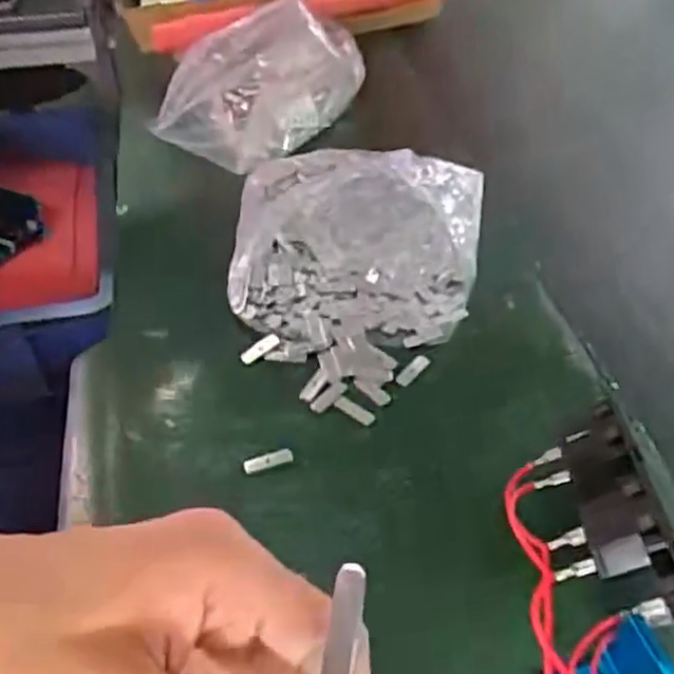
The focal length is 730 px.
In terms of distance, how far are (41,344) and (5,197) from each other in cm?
19.2

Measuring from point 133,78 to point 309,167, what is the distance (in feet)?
1.396

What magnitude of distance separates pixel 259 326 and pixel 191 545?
10.29 inches

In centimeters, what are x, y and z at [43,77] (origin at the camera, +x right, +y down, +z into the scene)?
(-33.7, -29.8, 84.3)

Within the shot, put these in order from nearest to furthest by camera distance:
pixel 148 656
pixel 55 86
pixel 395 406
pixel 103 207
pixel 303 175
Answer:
1. pixel 148 656
2. pixel 395 406
3. pixel 303 175
4. pixel 103 207
5. pixel 55 86

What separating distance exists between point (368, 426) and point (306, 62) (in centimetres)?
31.7

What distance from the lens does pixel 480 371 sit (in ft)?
1.364

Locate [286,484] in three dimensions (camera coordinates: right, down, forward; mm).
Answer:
(-25, 75, 368)

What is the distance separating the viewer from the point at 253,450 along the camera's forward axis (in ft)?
1.272

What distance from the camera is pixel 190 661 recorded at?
0.211m

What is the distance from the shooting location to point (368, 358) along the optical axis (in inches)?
16.94

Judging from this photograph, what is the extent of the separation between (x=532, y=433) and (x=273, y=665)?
0.704 feet

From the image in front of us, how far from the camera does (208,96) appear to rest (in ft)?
1.800

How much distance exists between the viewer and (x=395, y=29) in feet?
2.498

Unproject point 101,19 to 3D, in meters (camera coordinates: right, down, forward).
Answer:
(-0.254, -0.344, 0.794)

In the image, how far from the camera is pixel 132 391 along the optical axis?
0.420 m

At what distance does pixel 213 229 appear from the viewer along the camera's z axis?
23.79 inches

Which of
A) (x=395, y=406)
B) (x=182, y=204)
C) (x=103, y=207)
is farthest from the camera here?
(x=103, y=207)

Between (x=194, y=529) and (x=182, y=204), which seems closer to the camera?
(x=194, y=529)

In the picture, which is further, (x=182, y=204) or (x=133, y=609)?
(x=182, y=204)

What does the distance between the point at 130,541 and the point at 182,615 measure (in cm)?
2.6

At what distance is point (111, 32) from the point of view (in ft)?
2.639

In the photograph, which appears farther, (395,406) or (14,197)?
(14,197)
